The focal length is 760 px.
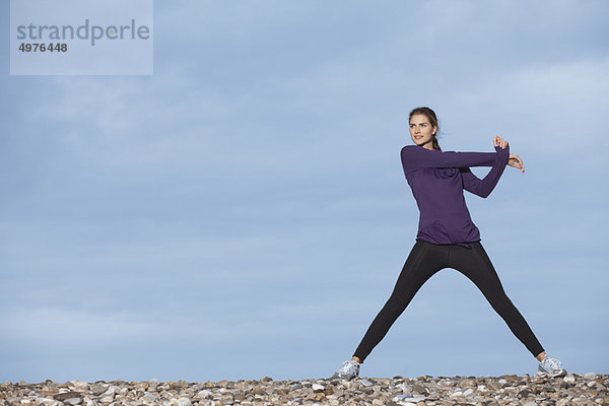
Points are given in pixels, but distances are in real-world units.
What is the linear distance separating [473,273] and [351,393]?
1.63 metres

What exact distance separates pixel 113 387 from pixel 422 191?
130 inches

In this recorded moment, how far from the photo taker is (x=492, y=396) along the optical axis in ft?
20.9

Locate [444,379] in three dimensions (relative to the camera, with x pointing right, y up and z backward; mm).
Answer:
(1336, -1686, -7238)

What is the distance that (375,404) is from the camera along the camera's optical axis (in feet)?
19.5

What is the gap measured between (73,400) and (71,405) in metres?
0.06

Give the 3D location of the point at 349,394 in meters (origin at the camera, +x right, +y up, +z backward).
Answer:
(0.37, -1.58, -6.25)

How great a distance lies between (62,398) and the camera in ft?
20.2

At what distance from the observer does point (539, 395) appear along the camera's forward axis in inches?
251

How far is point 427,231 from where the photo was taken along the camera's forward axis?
695 cm

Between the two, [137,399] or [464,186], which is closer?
[137,399]

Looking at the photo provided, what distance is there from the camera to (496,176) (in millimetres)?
7184

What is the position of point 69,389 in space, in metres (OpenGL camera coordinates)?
(-2.05, -1.63, -6.61)

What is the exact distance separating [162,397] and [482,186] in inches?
138

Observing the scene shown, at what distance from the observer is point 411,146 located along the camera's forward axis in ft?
23.6

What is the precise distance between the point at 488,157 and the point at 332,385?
100 inches

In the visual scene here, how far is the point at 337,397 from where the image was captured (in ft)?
20.2

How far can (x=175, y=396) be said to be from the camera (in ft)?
20.6

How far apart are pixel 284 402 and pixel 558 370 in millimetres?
2626
